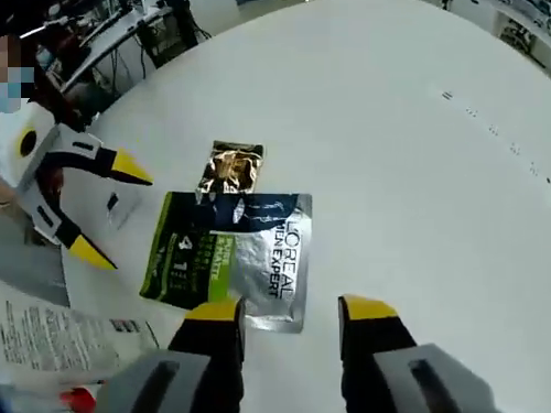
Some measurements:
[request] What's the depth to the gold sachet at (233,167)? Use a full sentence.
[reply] The camera is separated from the gold sachet at (233,167) by 24.0 centimeters.
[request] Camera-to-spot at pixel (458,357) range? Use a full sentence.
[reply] Measured from the camera, the spot at pixel (458,357) is 11.7 centimeters away.
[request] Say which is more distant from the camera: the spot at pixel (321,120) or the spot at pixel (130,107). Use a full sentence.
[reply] In this photo, of the spot at pixel (321,120) and the spot at pixel (130,107), the more distant one is the spot at pixel (130,107).
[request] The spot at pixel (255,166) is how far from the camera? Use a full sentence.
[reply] The spot at pixel (255,166) is at a depth of 23.5 centimeters.
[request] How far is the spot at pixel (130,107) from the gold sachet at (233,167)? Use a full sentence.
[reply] The direct distance between the spot at pixel (130,107) and the gold sachet at (233,167) works out to 30.6 centimeters.
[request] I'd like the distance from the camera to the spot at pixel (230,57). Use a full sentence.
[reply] From the viewpoint of this photo, the spot at pixel (230,57) is 35.4 centimeters away.
